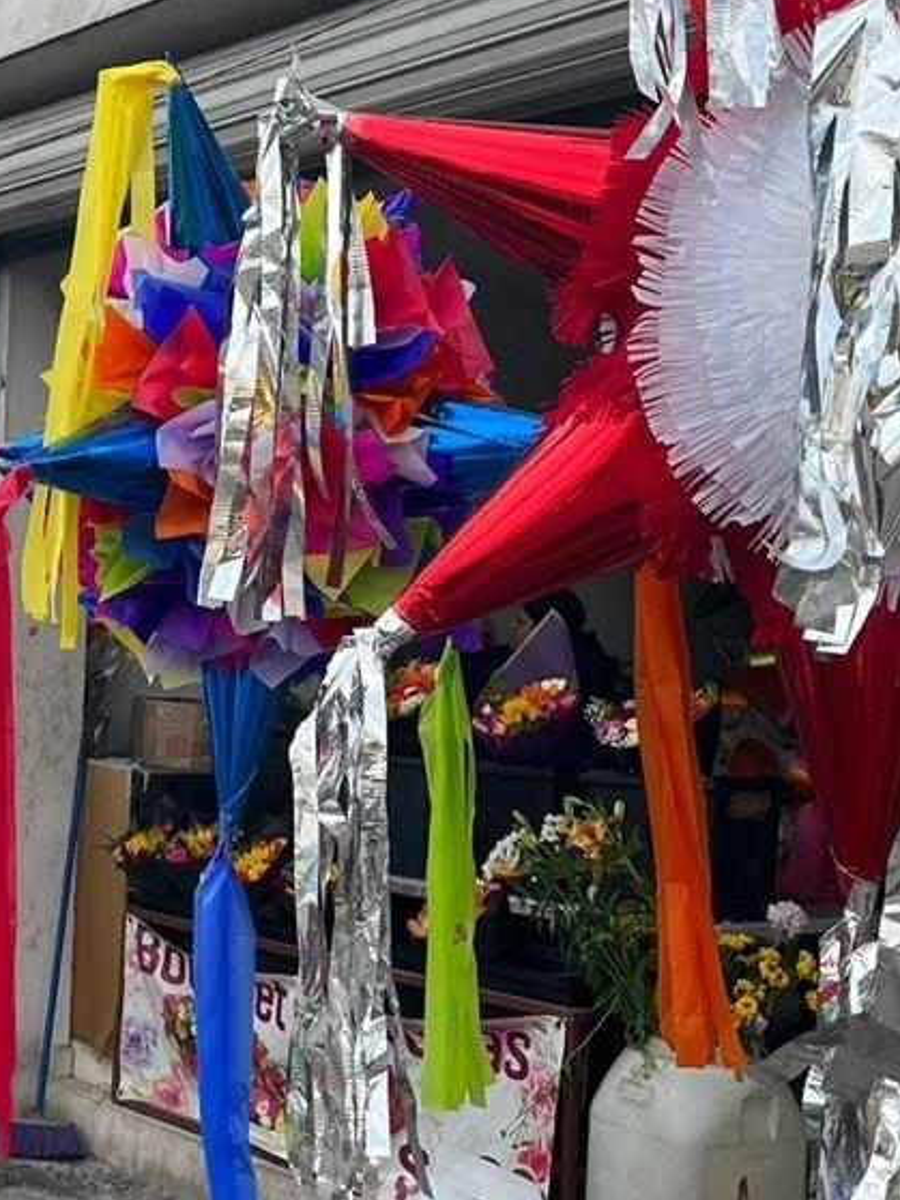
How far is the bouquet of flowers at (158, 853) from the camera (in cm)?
564.8
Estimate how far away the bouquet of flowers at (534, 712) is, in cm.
481.2
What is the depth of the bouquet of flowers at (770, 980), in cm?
435.2
